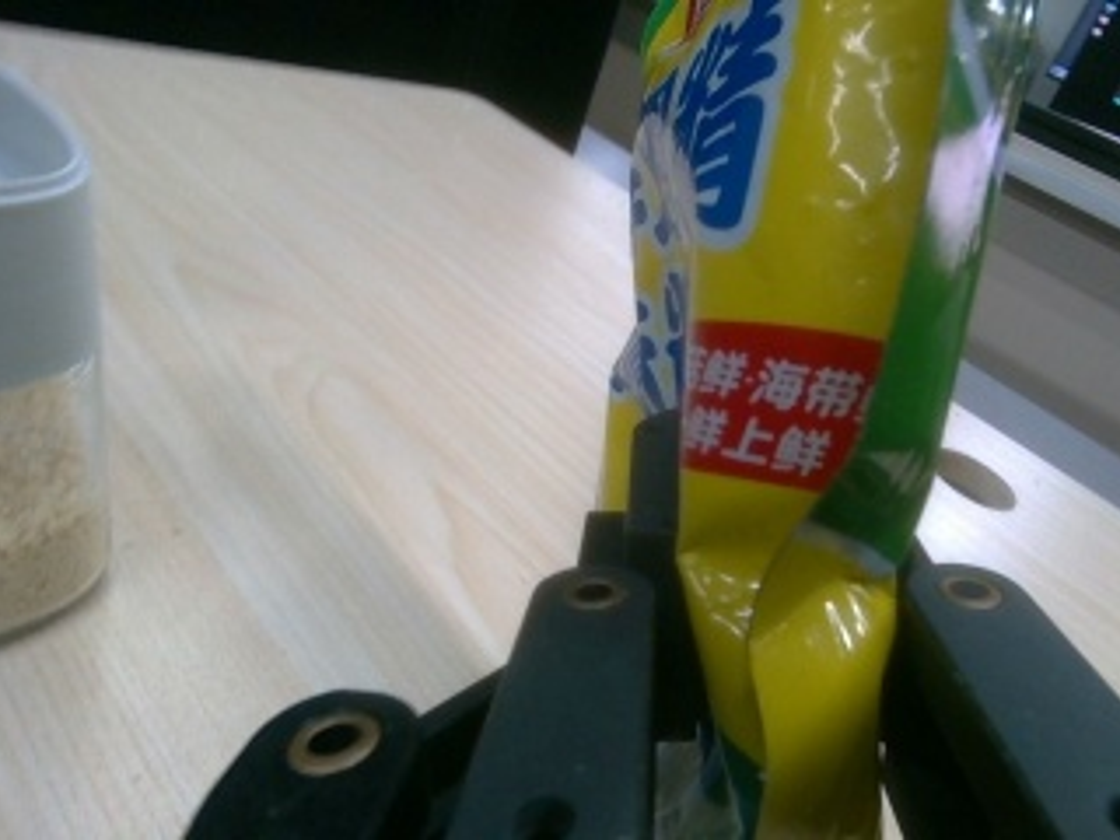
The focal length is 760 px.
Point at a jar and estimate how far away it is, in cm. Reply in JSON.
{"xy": [12, 397], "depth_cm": 13.6}
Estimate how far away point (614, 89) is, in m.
1.80
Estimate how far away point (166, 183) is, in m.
0.36
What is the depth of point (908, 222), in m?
0.06
